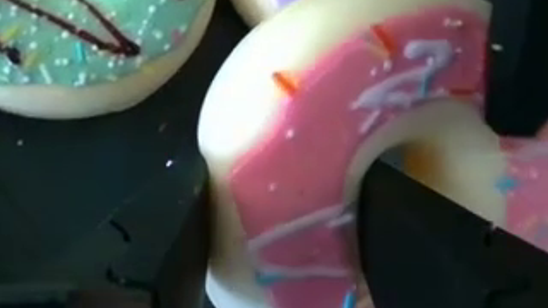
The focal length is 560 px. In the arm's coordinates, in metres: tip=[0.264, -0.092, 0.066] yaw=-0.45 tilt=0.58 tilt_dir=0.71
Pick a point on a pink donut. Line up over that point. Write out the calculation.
Pink donut: at (345, 136)
Where the gripper would land: (288, 180)
Gap right in the image: about 0.001 m
Gap up in the image: about 0.006 m
Image right, in the arm's axes = (cos(yaw), sin(yaw)) = (cos(-0.45), sin(-0.45)) = (0.900, -0.435)
Image up, in the arm's axes = (-sin(yaw), cos(yaw)) = (0.435, 0.900)
Move = gap right * image right + gap up * image up = 0.001 * (0.900, -0.435) + 0.006 * (0.435, 0.900) = (0.004, 0.005) m
New position = tip + move = (0.264, -0.092) + (0.004, 0.005) = (0.268, -0.087) m
Distance to move = sqrt(0.004^2 + 0.005^2) = 0.006 m
Lined up before the move (within 0.02 m)? 0.006 < 0.02, so yes
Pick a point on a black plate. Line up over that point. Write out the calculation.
Black plate: at (12, 216)
Where the gripper would land: (288, 180)
Gap right in the image: about -0.058 m
Gap up in the image: about -0.009 m
Image right, in the arm's axes = (cos(yaw), sin(yaw)) = (cos(-0.45), sin(-0.45)) = (0.900, -0.435)
Image up, in the arm's axes = (-sin(yaw), cos(yaw)) = (0.435, 0.900)
Move = gap right * image right + gap up * image up = -0.058 * (0.900, -0.435) + (-0.009) * (0.435, 0.900) = (-0.056, 0.017) m
New position = tip + move = (0.264, -0.092) + (-0.056, 0.017) = (0.208, -0.075) m
Distance to move = sqrt((-0.056)^2 + 0.017^2) = 0.059 m
Lined up before the move (within 0.02 m)? 0.059 >= 0.02, so no
